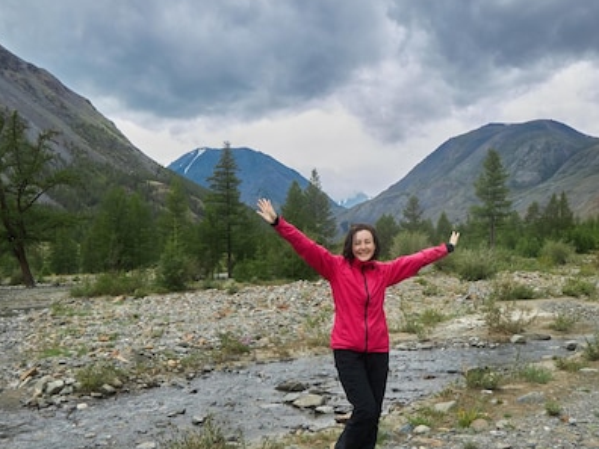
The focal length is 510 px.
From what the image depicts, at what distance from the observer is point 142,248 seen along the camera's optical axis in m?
43.9

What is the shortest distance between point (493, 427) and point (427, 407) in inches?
52.9

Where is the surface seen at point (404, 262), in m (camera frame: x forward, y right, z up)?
(5.21, 1.09, -0.40)

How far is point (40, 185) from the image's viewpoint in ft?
109

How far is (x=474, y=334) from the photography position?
1449cm

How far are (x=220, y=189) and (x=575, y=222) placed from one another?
188ft

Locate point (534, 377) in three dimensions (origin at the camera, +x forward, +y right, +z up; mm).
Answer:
(9127, 4356, -2832)

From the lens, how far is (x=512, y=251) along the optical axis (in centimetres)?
4610

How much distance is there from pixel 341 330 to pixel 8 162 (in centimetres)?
3413

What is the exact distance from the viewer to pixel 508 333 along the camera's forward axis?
1406 cm

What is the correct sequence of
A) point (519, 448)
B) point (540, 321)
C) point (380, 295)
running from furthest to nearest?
point (540, 321)
point (519, 448)
point (380, 295)

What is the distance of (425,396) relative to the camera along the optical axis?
918 centimetres

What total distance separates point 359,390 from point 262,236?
122 feet

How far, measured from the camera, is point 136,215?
4387cm

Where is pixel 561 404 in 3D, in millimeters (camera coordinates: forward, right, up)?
(7615, 4077, -2797)

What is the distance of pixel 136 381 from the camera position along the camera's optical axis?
1064 centimetres

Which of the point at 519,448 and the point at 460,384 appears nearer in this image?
the point at 519,448

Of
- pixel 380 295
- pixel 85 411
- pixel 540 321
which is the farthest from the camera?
pixel 540 321

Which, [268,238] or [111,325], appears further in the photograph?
[268,238]

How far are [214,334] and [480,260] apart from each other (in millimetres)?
17470

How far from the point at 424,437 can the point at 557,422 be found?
1903 millimetres

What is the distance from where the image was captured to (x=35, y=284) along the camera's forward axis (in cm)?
3590

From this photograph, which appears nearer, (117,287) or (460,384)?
(460,384)
